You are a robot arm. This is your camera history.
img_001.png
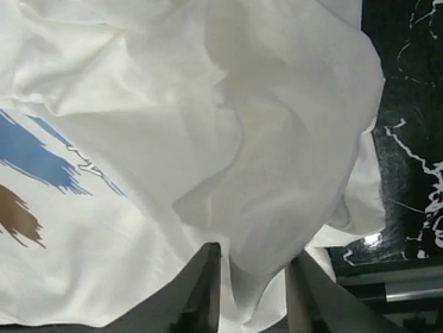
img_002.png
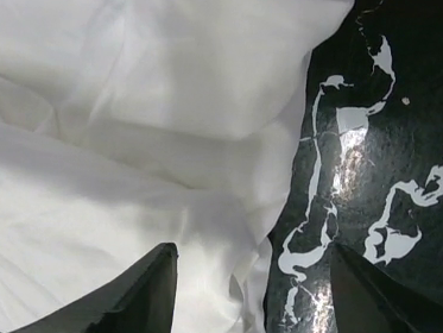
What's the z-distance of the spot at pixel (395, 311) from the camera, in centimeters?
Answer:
8.6
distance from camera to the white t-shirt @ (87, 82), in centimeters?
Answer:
18.4
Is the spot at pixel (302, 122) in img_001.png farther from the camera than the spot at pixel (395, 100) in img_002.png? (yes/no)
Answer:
No
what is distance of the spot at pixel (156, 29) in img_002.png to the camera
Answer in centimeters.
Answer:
15.8
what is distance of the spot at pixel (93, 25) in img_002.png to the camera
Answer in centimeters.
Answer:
17.2
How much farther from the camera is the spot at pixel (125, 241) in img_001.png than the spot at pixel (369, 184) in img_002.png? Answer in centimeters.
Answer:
10.8
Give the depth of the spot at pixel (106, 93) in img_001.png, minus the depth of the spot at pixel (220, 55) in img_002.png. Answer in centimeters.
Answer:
4.9
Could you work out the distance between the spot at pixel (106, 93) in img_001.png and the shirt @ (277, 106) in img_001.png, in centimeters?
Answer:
8.3
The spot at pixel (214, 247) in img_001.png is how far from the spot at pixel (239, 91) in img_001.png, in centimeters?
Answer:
5.4
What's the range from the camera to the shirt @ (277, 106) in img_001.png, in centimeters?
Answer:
15.4
